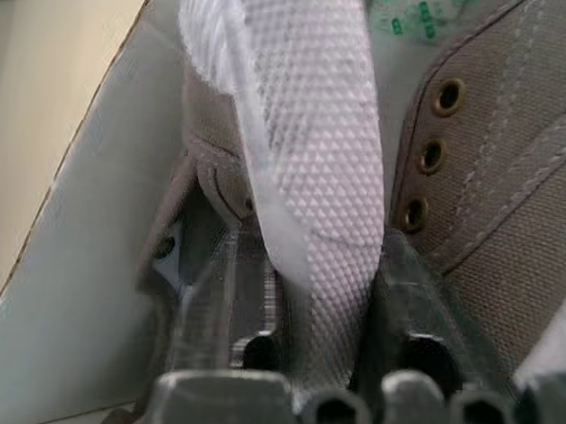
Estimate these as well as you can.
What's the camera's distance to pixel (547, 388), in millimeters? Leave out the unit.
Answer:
54
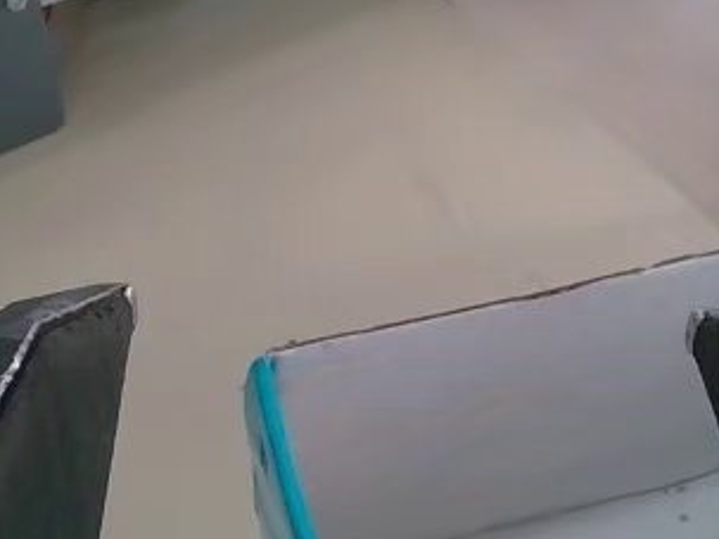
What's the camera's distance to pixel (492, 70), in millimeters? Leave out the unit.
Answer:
407
